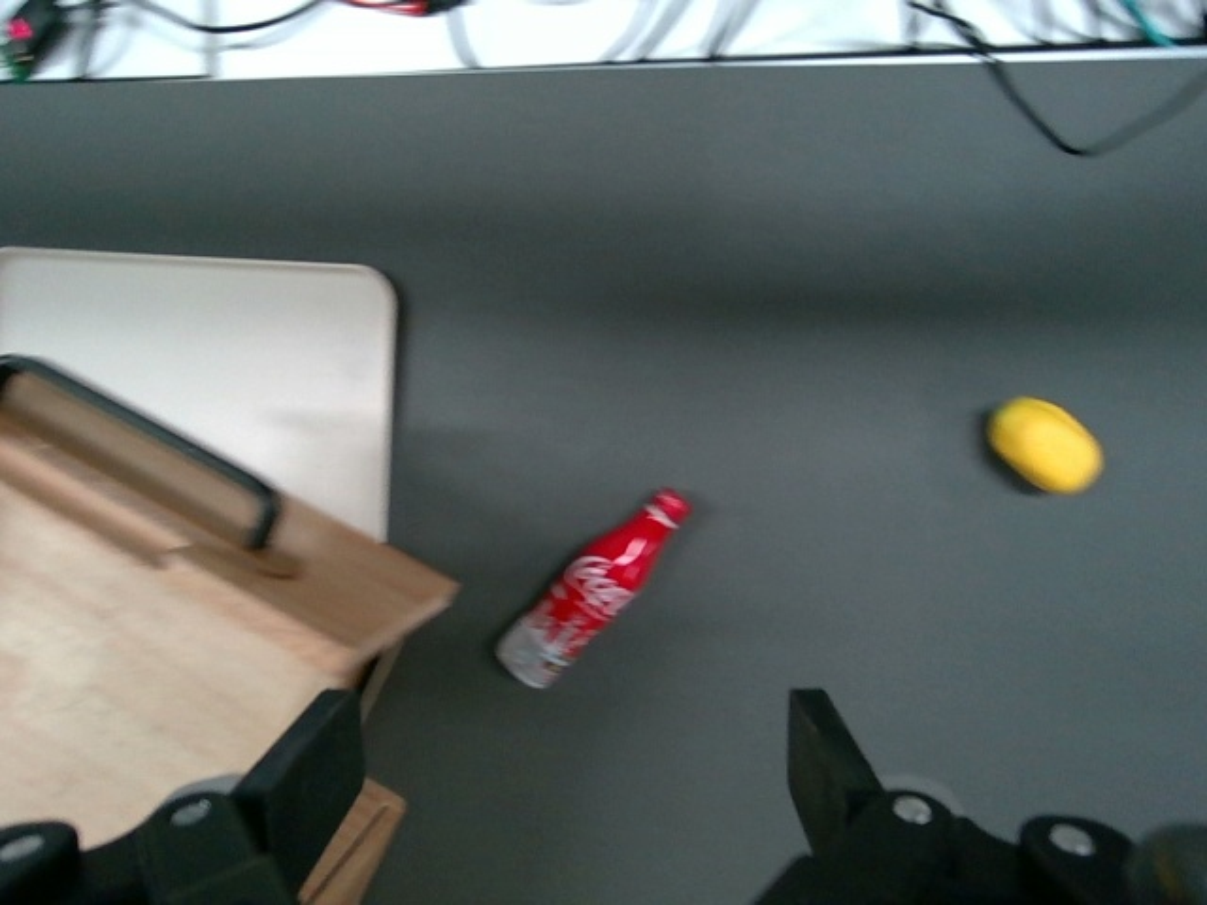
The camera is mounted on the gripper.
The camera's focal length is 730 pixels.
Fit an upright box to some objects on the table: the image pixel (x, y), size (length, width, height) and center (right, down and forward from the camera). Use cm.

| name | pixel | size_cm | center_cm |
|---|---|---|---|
| yellow lemon | [1040, 440] | [8.3, 5.3, 4.4] | [32.9, -0.6, 54.5] |
| red coca-cola bottle | [608, 574] | [18.9, 5.3, 5.0] | [-0.5, 10.4, 58.4] |

